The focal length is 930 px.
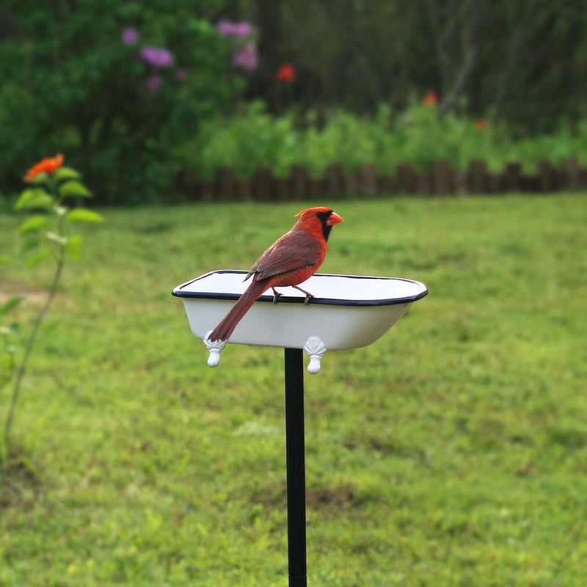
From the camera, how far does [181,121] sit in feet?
30.2

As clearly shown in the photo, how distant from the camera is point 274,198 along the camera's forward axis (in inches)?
369

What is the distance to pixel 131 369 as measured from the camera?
4.99 meters

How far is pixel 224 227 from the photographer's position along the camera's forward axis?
7.63m

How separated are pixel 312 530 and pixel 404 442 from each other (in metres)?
0.85

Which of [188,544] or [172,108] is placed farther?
[172,108]

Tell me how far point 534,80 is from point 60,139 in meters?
8.60

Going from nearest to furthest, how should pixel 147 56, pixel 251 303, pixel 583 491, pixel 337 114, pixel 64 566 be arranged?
pixel 251 303 → pixel 64 566 → pixel 583 491 → pixel 147 56 → pixel 337 114

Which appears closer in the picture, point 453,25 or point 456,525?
point 456,525

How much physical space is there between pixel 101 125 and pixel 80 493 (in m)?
6.13

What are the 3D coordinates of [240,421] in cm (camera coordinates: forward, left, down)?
(444, 26, 61)

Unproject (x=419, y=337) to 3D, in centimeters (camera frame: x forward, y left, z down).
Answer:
(543, -74, 26)

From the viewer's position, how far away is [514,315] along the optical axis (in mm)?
5855

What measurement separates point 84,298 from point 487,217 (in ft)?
13.0

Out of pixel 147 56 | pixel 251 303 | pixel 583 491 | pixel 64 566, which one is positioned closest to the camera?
pixel 251 303

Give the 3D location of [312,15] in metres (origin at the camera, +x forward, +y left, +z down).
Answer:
(16.08, -0.33, -4.83)

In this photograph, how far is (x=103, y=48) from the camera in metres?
8.89

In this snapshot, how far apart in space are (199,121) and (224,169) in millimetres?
673

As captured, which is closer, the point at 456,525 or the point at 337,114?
the point at 456,525

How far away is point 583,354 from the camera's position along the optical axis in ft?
17.4

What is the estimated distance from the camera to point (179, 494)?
151 inches

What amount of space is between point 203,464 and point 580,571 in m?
1.61

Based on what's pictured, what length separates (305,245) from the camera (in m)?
2.29
